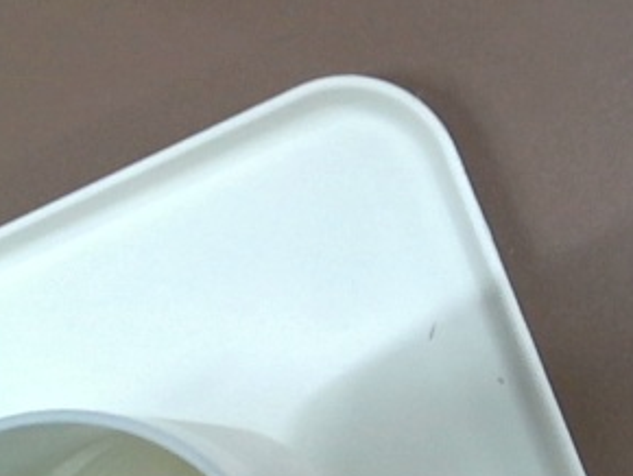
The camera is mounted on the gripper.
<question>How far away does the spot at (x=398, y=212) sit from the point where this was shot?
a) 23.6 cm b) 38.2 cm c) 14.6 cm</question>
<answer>a</answer>
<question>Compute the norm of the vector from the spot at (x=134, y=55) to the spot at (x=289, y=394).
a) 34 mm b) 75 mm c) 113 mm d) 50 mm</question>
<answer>c</answer>
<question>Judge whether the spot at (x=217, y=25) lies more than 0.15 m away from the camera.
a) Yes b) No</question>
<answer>a</answer>
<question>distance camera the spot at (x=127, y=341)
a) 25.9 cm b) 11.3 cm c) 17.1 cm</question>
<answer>a</answer>
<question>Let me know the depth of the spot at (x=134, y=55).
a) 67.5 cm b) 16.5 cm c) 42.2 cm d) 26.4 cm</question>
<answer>d</answer>
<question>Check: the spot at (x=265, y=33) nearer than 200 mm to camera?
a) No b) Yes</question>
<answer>a</answer>
